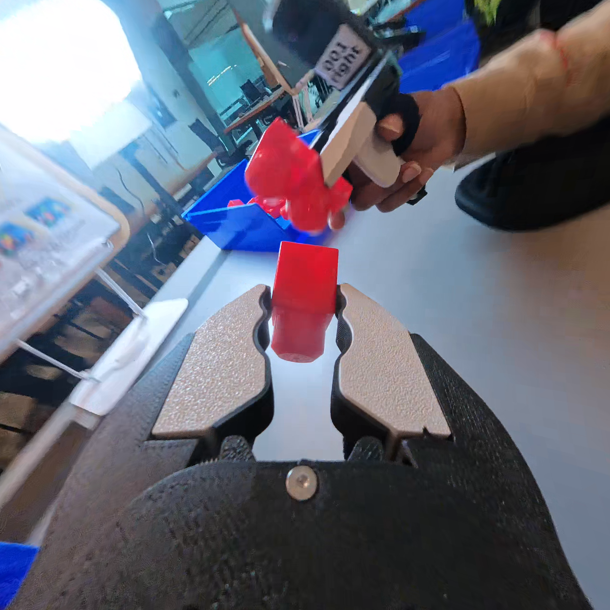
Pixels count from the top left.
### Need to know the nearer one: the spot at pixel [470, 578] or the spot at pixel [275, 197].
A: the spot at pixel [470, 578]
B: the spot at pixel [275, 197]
A: the spot at pixel [470, 578]

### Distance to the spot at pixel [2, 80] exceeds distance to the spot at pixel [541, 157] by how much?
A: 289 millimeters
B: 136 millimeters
B: 136 millimeters

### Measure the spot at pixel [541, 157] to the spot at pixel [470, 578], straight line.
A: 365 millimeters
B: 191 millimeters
A: 365 millimeters

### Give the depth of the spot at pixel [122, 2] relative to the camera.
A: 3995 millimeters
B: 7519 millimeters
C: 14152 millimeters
A: 3995 millimeters

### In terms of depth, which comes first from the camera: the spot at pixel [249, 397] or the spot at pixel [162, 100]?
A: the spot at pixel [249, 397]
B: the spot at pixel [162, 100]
A: the spot at pixel [249, 397]

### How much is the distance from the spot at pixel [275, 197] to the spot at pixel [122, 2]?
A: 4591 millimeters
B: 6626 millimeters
B: 6626 millimeters

